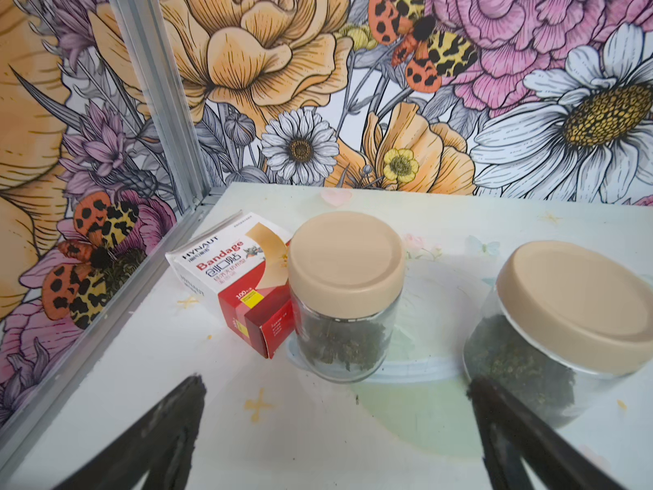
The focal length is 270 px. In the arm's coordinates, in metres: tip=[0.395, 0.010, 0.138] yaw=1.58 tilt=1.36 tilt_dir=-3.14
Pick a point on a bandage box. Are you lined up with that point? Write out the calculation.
Bandage box: at (228, 275)
Spot straight below the gripper: (337, 487)
Offset right in the picture ≈ -0.102 m
Offset up in the picture ≈ 0.135 m
Picture right, in the arm's axes = (cos(yaw), sin(yaw)) = (cos(1.58), sin(1.58)) = (-0.009, 1.000)
Picture up, in the arm's axes = (-sin(yaw), cos(yaw)) = (-1.000, -0.009)
Move = offset right × picture right + offset up × picture up = -0.102 × (-0.009, 1.000) + 0.135 × (-1.000, -0.009) = (-0.134, -0.103) m
Target = tip + move = (0.395, 0.010) + (-0.134, -0.103) = (0.261, -0.093) m
Length of the move = √((-0.134)² + (-0.103)²) = 0.169 m
Lined up (within 0.02 m)? 0.169 ≥ 0.02, so no
